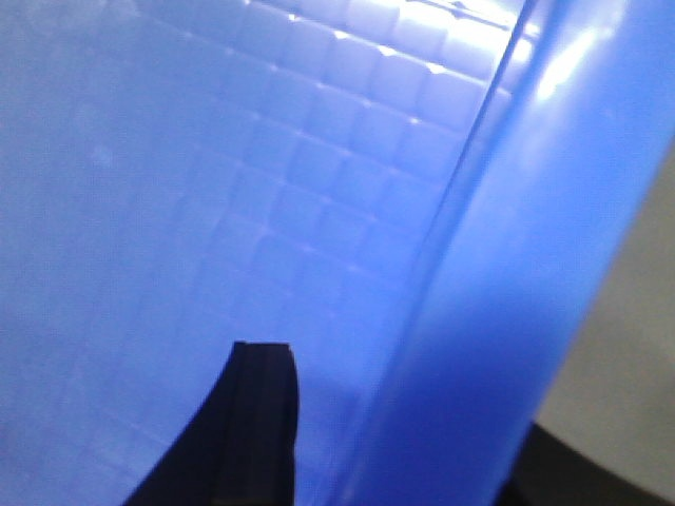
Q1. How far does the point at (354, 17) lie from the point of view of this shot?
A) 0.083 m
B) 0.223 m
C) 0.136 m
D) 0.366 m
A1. B

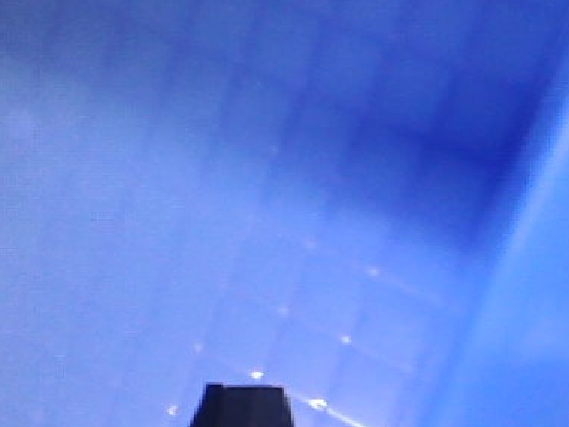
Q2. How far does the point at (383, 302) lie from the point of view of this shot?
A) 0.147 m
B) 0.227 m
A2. B

